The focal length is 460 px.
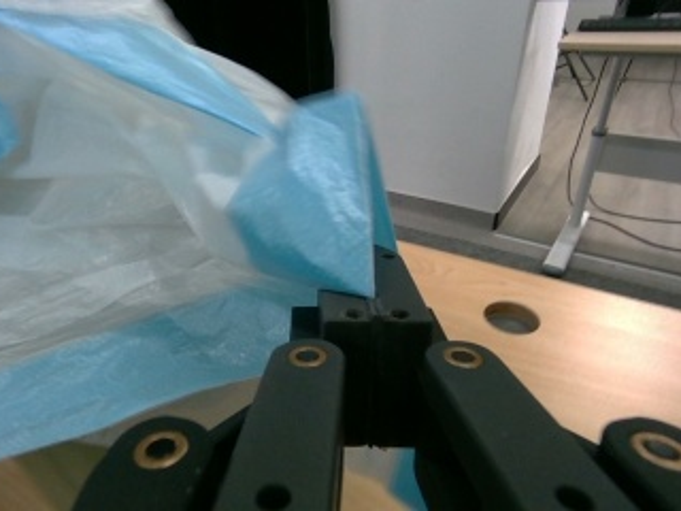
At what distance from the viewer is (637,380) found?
14.68 inches

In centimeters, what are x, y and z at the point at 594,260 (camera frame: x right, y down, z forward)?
(87.5, 1.8, 163.9)

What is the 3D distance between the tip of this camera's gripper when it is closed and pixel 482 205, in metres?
1.866

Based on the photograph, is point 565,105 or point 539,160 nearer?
point 539,160

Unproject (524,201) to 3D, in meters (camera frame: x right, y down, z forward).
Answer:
(0.806, -0.239, 2.075)

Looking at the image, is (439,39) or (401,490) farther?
(439,39)

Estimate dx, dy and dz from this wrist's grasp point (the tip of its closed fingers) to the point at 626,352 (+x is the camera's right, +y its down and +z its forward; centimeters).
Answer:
(23.7, 7.5, 28.7)

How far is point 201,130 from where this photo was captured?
0.148m

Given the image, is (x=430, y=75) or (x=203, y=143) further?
(x=430, y=75)

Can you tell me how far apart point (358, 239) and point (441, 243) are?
174.1 centimetres

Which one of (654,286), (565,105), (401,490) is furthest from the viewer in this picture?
(565,105)

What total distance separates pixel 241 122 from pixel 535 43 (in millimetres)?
1800

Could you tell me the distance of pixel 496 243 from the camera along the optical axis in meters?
1.780

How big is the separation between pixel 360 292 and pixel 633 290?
5.596ft

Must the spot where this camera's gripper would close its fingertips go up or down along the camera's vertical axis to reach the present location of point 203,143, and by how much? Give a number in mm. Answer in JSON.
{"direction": "up", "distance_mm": 42}

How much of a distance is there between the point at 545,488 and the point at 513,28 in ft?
5.774

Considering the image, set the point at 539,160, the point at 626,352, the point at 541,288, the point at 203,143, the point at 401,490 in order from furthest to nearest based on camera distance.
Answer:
the point at 539,160 → the point at 541,288 → the point at 626,352 → the point at 401,490 → the point at 203,143

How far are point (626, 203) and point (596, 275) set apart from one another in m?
0.636

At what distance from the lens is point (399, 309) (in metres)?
0.087

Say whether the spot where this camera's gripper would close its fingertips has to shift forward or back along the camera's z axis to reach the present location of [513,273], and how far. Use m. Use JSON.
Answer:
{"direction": "forward", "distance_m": 0.392}

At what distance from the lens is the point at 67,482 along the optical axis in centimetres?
29.6

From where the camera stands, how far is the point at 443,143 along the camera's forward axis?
1.824 meters

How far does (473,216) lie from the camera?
1891 millimetres

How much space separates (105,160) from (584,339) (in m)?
0.405

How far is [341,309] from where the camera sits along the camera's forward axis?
8.7cm

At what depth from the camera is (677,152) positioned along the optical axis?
5.101 feet

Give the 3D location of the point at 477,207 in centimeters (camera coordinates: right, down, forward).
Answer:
(54.9, -19.3, 189.3)
